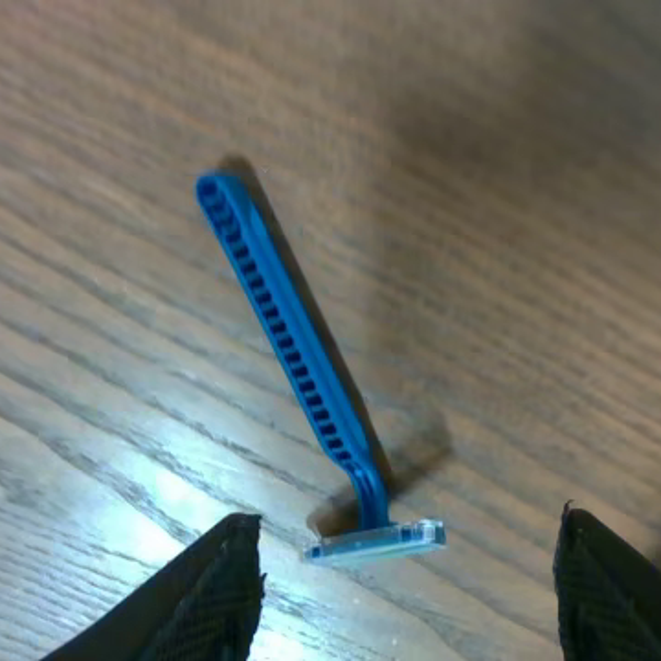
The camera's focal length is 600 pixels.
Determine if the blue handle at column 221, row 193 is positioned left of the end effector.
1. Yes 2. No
1. Yes
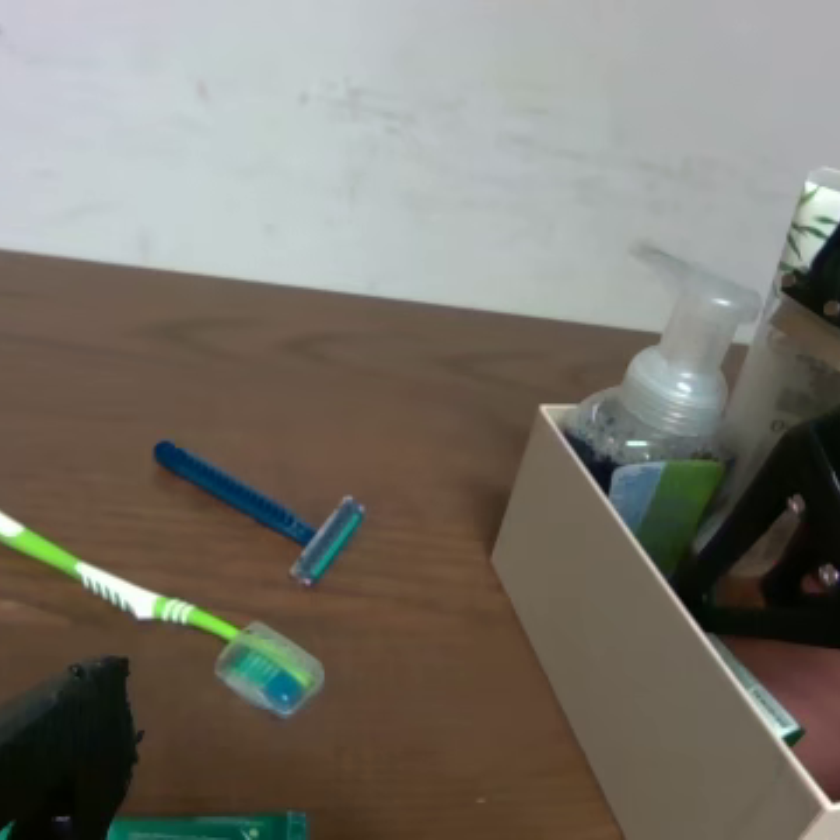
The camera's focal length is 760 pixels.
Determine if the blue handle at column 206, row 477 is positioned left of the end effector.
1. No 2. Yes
2. Yes
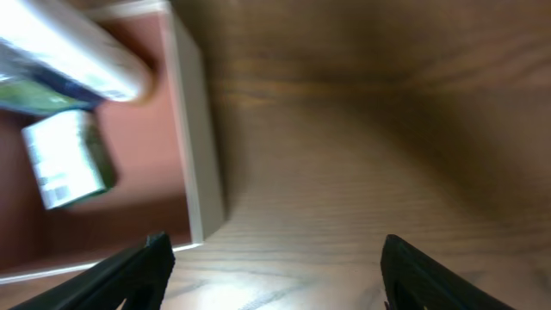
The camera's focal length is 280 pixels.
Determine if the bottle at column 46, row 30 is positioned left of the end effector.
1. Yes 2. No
1. Yes
